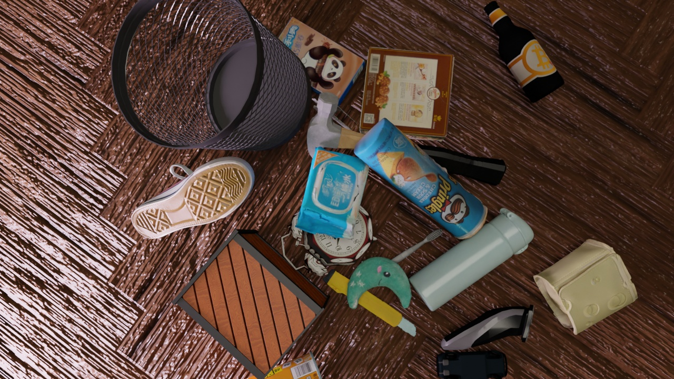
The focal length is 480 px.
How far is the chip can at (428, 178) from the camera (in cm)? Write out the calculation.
Edges: (366, 133), (478, 230)
Real size parallel to the image plane ≈ 23.2 cm
Size in pixels = √((478 - 366)² + (230 - 133)²) = 148 px
Depth = focal length × real size / size in pixels = 480 × 23.2 / 148 = 75.2 cm
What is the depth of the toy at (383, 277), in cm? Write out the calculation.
Edges: (347, 285), (410, 285)
Real size parallel to the image plane ≈ 10.2 cm
Size in pixels = 410 - 347 = 63 px
Depth = focal length × real size / size in pixels = 480 × 10.2 / 63 = 77.7 cm
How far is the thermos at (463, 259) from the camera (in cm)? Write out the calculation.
Edges: (422, 299), (526, 222)
Real size parallel to the image plane ≈ 21.1 cm
Size in pixels = √((526 - 422)² + (299 - 222)²) = 129 px
Depth = focal length × real size / size in pixels = 480 × 21.1 / 129 = 78.5 cm
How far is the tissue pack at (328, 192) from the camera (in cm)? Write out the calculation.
Edges: (343, 153), (323, 234)
Real size parallel to the image plane ≈ 12.8 cm
Size in pixels = √((343 - 323)² + (234 - 153)²) = 83 px
Depth = focal length × real size / size in pixels = 480 × 12.8 / 83 = 74.0 cm
